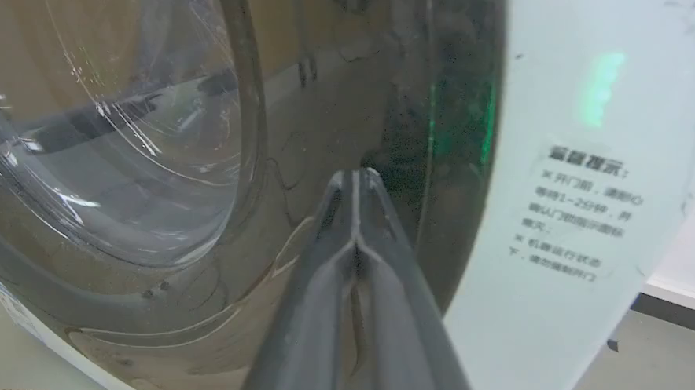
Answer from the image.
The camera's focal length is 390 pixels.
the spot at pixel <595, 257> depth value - 4.9 inches.
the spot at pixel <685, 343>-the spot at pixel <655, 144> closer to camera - The spot at pixel <655, 144>.
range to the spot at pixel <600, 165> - 4.3 inches.
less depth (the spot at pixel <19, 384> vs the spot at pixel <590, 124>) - The spot at pixel <590, 124>.
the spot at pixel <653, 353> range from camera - 24.9 inches.
